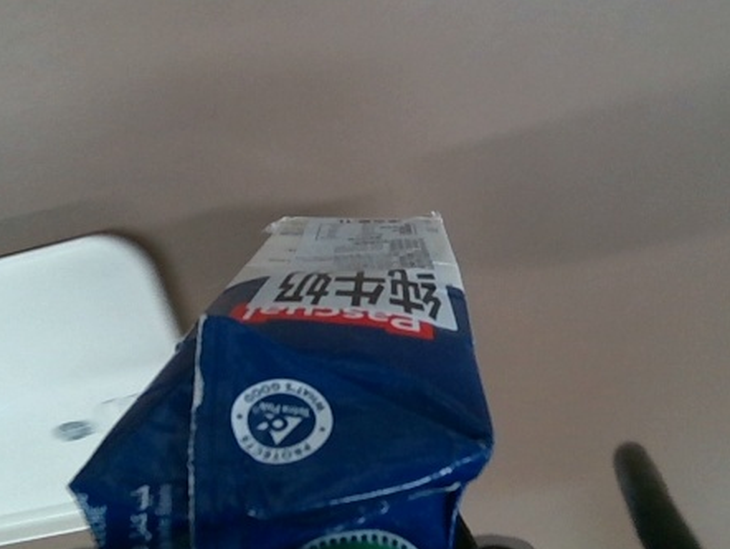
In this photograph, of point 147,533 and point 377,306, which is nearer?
point 147,533

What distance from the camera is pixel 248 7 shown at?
1.161 feet

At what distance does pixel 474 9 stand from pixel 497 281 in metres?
0.169

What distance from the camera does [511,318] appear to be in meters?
0.431

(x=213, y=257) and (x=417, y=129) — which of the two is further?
(x=213, y=257)

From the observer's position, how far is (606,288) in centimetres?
42.3

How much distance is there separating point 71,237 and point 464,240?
25.2cm

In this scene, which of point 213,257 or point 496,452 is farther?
point 496,452

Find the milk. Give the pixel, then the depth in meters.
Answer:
(317,412), 0.108 meters

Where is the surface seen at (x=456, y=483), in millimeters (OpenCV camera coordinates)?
(15, 34, 104)

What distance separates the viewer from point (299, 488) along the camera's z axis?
0.097m

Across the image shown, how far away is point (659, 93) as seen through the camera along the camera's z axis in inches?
14.72

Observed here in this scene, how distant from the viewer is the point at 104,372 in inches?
17.21

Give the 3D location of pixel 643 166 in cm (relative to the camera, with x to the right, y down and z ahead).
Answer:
(17.0, -6.6, 39.1)

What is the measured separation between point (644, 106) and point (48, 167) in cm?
36.2

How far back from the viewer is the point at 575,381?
1.481 feet

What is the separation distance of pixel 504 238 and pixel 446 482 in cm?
32.0

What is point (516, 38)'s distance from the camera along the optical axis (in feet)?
1.186
